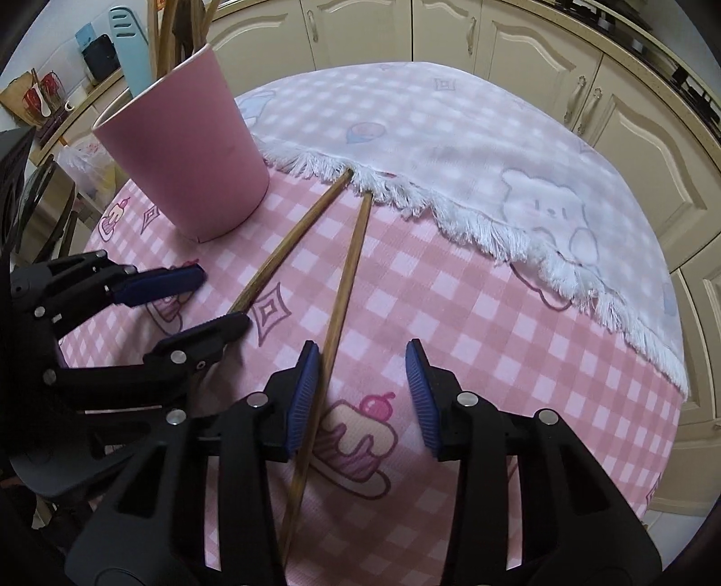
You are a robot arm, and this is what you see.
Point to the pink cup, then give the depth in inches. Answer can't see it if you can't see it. (189, 149), 4.3 in
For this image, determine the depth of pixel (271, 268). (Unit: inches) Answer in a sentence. The distance from the camera to pixel (271, 268) comes out to 5.9 in.
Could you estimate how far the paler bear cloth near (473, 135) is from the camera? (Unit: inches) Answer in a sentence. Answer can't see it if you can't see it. From the viewpoint of this photo, the paler bear cloth near (473, 135) is 7.1 in away.
